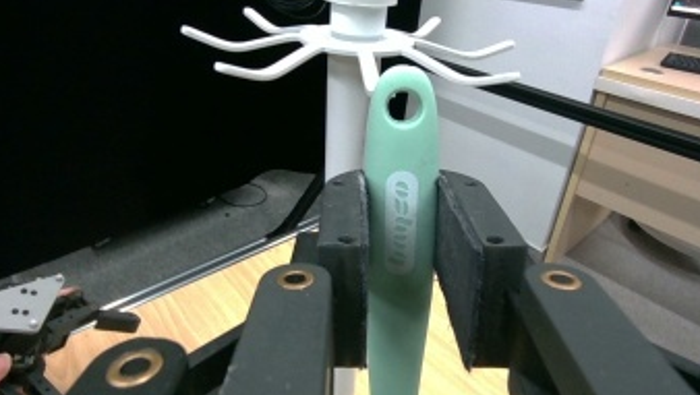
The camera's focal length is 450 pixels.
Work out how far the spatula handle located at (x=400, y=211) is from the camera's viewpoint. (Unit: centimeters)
10.3 cm.

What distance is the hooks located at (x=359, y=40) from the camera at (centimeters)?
15.2 cm.

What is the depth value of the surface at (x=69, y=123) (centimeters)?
127.5 cm.

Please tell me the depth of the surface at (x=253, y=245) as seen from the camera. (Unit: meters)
1.682 m.

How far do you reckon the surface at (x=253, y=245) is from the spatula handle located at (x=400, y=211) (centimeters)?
163.0 cm.

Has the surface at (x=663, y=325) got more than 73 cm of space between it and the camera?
Yes.

